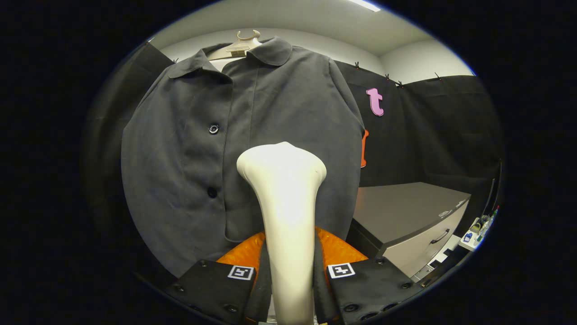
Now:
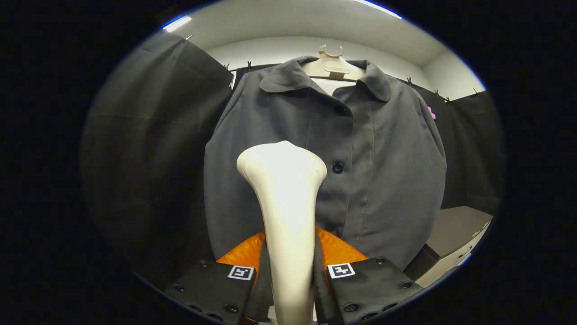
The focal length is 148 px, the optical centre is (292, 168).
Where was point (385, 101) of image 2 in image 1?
[276, 65]
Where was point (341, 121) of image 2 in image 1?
[222, 88]
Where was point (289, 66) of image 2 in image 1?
[196, 53]
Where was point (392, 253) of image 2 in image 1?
hidden
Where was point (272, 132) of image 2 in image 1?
[169, 109]
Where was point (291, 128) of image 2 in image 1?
[180, 102]
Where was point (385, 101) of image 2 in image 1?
[277, 65]
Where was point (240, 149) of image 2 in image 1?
[146, 128]
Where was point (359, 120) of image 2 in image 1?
[241, 86]
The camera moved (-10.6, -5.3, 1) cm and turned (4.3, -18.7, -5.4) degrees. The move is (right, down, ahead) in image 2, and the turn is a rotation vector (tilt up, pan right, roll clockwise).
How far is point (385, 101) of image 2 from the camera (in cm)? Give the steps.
Same point in image 1: (277, 65)
Lens distortion: too large to triangulate
Depth ≈ 19.8 cm
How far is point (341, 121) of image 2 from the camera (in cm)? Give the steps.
Same point in image 1: (222, 88)
Lens distortion: too large to triangulate
Depth ≈ 20.4 cm
